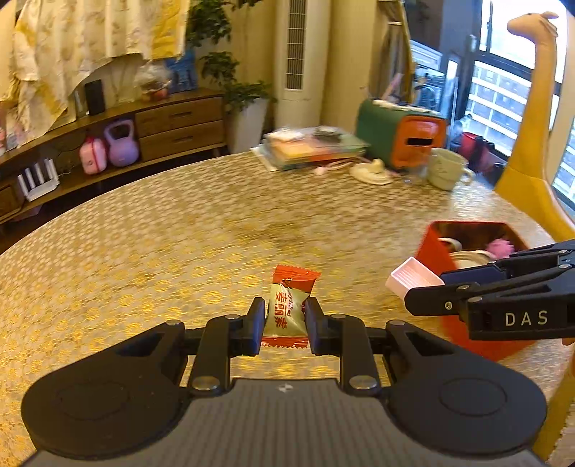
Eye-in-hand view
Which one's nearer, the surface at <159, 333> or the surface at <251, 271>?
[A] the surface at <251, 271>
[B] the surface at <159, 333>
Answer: [B] the surface at <159, 333>
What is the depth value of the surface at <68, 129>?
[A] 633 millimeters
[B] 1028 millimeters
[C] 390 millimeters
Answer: [B] 1028 millimeters
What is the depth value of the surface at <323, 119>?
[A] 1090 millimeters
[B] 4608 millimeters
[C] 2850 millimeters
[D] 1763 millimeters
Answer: [D] 1763 millimeters
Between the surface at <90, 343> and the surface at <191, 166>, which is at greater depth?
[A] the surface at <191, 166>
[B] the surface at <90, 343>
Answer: [A] the surface at <191, 166>
